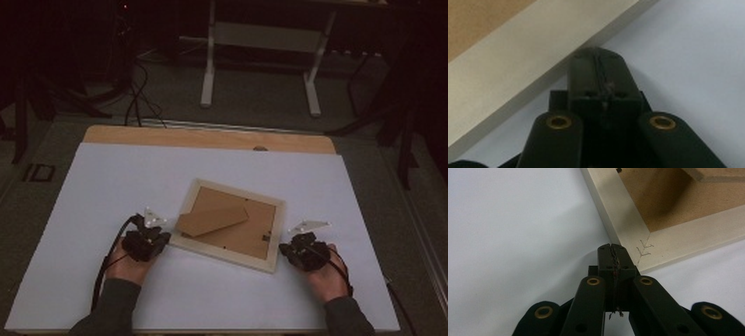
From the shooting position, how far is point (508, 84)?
11.9cm

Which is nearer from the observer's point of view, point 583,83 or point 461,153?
point 583,83

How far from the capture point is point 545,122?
71mm

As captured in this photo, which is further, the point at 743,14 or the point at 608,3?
the point at 743,14

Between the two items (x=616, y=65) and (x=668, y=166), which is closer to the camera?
(x=668, y=166)

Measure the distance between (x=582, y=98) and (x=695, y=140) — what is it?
1.09 inches

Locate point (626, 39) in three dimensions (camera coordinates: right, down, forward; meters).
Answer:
(0.014, -0.021, 0.148)

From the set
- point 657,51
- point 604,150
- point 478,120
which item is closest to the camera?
point 604,150

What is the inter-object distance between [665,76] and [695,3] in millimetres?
42

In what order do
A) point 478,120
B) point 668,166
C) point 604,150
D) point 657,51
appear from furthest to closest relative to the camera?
point 657,51 > point 478,120 > point 604,150 > point 668,166

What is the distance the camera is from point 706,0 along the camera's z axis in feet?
0.522

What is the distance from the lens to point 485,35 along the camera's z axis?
14.6 centimetres

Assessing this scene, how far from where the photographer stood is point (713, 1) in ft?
0.523

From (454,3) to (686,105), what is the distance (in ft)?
0.421

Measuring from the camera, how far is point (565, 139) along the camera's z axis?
0.066m

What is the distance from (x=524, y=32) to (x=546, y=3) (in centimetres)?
1.9

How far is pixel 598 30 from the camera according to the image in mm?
123

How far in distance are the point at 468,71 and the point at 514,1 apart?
4.8cm

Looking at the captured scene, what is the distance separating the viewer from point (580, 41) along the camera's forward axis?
12.1cm

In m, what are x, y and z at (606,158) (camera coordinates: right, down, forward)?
(0.002, 0.020, 0.083)

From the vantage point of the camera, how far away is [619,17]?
129 mm

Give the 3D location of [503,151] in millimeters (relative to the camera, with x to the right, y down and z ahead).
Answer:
(-38, 28, 124)

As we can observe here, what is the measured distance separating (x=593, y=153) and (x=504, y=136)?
5.7cm
